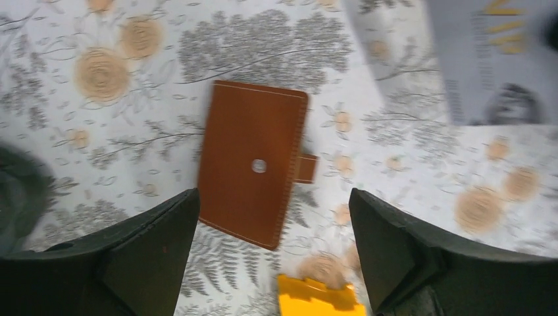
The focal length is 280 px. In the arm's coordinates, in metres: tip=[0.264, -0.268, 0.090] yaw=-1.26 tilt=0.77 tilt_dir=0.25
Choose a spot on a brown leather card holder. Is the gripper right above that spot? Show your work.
Brown leather card holder: pixel (253, 164)
Where the gripper would land: (274, 184)
Error right in the picture ~ -0.014 m
Error up in the picture ~ 0.013 m
Picture right, in the arm's axes = (cos(yaw), sin(yaw)) = (cos(-1.26), sin(-1.26)) = (0.306, -0.952)
Picture up, in the arm's axes = (-sin(yaw), cos(yaw)) = (0.952, 0.306)
Move = error right * picture right + error up * picture up = -0.014 * (0.306, -0.952) + 0.013 * (0.952, 0.306) = (0.008, 0.017) m
Goal = tip + move = (0.264, -0.268) + (0.008, 0.017) = (0.272, -0.251) m
Length of the move = sqrt(0.008**2 + 0.017**2) = 0.019 m
Lined up (within 0.02 m)? 0.019 < 0.02, so yes
